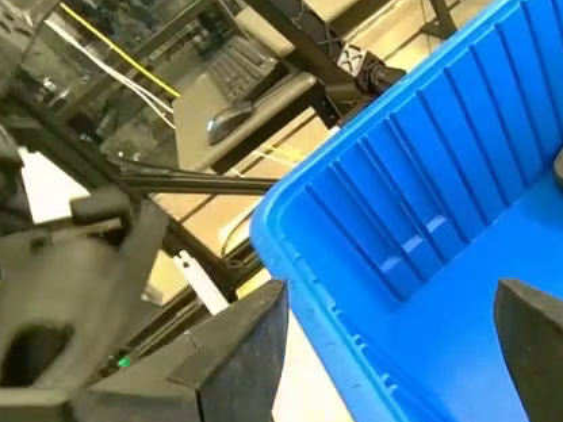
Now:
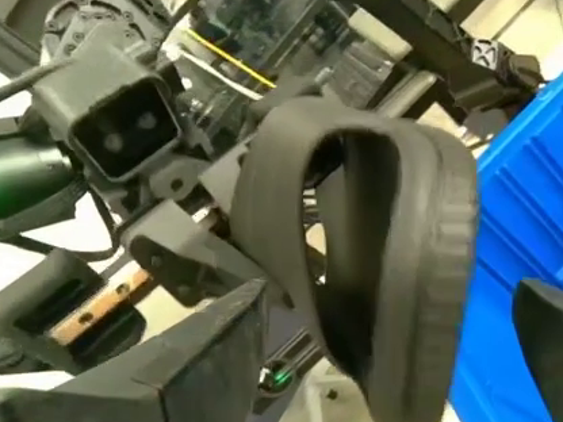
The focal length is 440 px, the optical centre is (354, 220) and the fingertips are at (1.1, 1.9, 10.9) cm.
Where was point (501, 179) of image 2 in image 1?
[363, 150]
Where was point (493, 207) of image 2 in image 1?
[354, 175]
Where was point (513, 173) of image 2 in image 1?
[374, 146]
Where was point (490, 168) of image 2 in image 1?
[351, 139]
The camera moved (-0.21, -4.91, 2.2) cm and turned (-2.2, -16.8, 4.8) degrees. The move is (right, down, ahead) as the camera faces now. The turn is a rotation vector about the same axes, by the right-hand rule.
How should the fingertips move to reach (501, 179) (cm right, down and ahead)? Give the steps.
Match in image 1: (363, 150)
Lens distortion: small
With the camera's turn undone = (363, 150) rotated by (2.2, 16.8, -4.8) degrees = (490, 122)
Shift in y = 122 - 179 = -57 px
Pixels from centre = 122 - 220 = -98 px
Depth = (focal length * move down - pixels from centre * move ahead) / shift = (440 * (-4.91) - (-98) * 2.2) / (-57) = (-2160.4 - (-215.6)) / (-57) = -1944.8 / (-57) = 34.1 cm
Right of the camera = (x - centre x) * depth / focal length = (501 - 354) * 34.1 / 440 = 11.4 cm
Down from the camera = (y - centre y) * depth / focal length = (179 - 220) * 34.1 / 440 = -3.2 cm
From the fingertips = (right, down, depth) - fingertips = (11.4, -3.2, 34.1) - (1.1, 1.9, 10.9) = (10.3, -5.1, 23.2) cm
Between the fingers? no
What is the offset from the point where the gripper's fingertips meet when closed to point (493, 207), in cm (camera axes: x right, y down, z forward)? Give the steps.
Match in image 1: (354, 175)
Lens distortion: small
With the camera's turn undone = (354, 175) rotated by (2.2, 16.8, -4.8) degrees = (482, 150)
Shift in y = 150 - 207 = -57 px
Pixels from centre = 150 - 220 = -70 px
Depth = (focal length * move down - pixels from centre * move ahead) / shift = (440 * (-4.91) - (-70) * 2.2) / (-57) = (-2160.4 - (-154)) / (-57) = -2006.4 / (-57) = 35.2 cm
Right of the camera = (x - centre x) * depth / focal length = (493 - 354) * 35.2 / 440 = 11.1 cm
Down from the camera = (y - centre y) * depth / focal length = (207 - 220) * 35.2 / 440 = -1.0 cm
From the fingertips = (right, down, depth) - fingertips = (11.1, -1.0, 35.2) - (1.1, 1.9, 10.9) = (10.0, -2.9, 24.3) cm
Between the fingers? no
